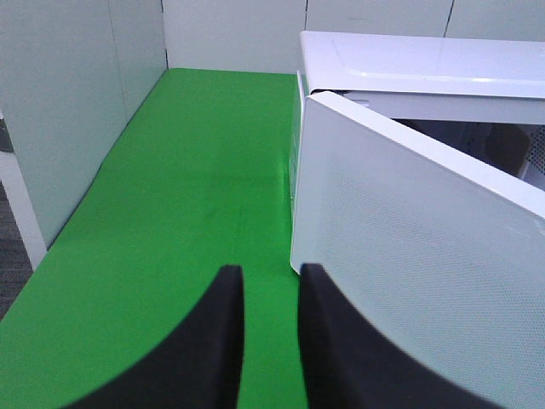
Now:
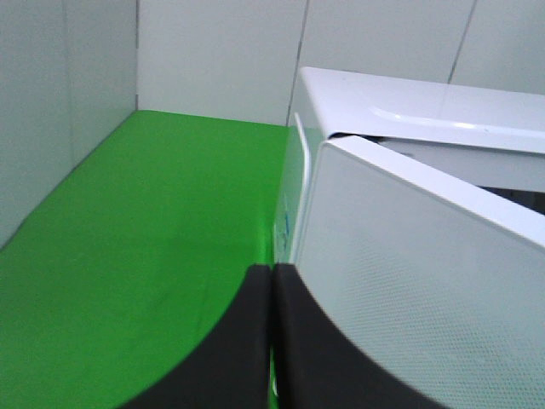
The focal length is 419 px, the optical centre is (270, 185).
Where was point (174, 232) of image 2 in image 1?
[213, 167]
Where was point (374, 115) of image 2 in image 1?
[346, 74]
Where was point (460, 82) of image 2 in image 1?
[455, 22]
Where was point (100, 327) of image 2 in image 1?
[170, 232]
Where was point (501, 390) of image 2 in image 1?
[404, 229]
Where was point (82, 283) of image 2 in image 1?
[152, 205]
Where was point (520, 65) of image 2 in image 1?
[511, 2]
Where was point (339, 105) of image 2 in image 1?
[324, 67]
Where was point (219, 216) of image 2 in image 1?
[246, 154]
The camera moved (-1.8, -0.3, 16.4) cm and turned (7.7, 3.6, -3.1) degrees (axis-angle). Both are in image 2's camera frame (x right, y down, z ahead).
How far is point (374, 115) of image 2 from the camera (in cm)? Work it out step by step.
In image 1: (346, 74)
Lens distortion: small
Corrected for the turn = (346, 74) rotated by (-7.7, -3.6, 3.1) degrees = (322, 137)
Shift in x = 322 − 374 = -52 px
Pixels from centre = 322 − 270 = 52 px
Depth = (focal length × move right − pixels from centre × move ahead) / shift = (419 × (-1.8) − 52 × 16.4) / (-52) = (-754.2 − 852.8) / (-52) = -1607 / (-52) = 30.9 cm
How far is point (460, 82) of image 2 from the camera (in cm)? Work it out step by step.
In image 1: (455, 22)
Lens distortion: small
Corrected for the turn = (455, 22) rotated by (-7.7, -3.6, 3.1) degrees = (424, 96)
Shift in x = 424 − 460 = -36 px
Pixels from centre = 424 − 270 = 154 px
Depth = (focal length × move right − pixels from centre × move ahead) / shift = (419 × (-1.8) − 154 × 16.4) / (-36) = (-754.2 − 2525.6) / (-36) = -3279.8 / (-36) = 91.1 cm
